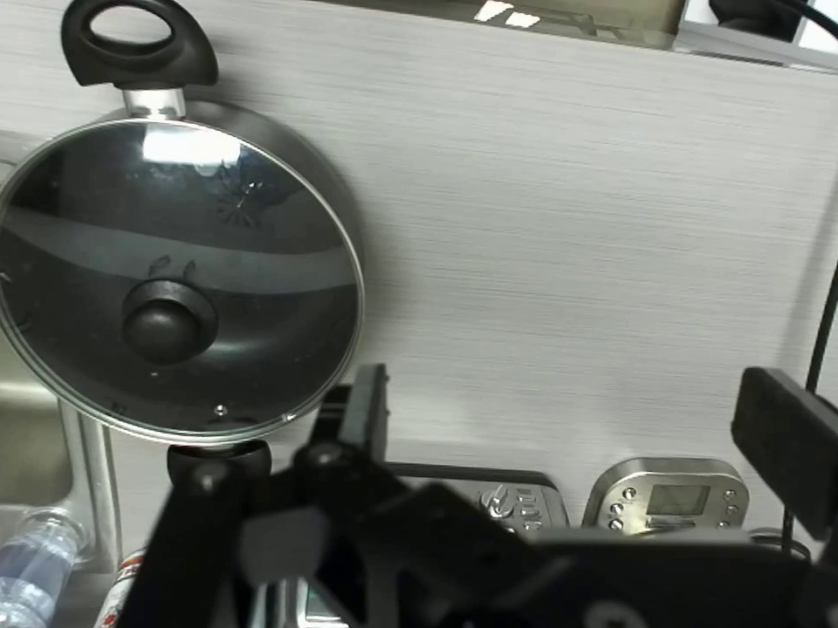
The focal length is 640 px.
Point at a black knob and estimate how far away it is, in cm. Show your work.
Position in the image: (168, 310)
Edges: (169, 280), (169, 364)
Size in the image = 364 - 280 = 84 px
Actual size ~ 5.2 cm
Distance from the camera = focal length * actual size / size in the image = 640 * 5.2 / 84 = 39.6 cm
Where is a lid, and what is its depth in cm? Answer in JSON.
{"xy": [171, 264], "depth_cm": 40.8}
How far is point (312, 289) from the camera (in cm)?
42.9
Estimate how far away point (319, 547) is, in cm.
11.5
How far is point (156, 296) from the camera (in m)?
0.390
